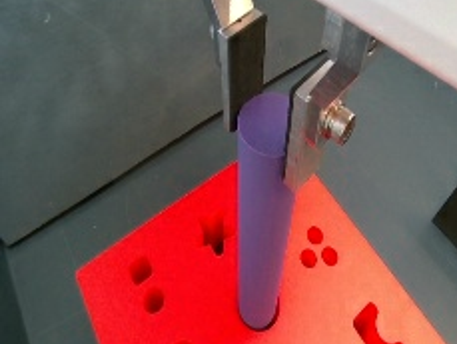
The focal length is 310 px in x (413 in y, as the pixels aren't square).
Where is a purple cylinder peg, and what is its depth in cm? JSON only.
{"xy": [264, 205], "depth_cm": 15.5}
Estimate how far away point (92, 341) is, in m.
0.290
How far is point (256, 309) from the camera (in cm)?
22.8
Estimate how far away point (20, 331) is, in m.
0.284
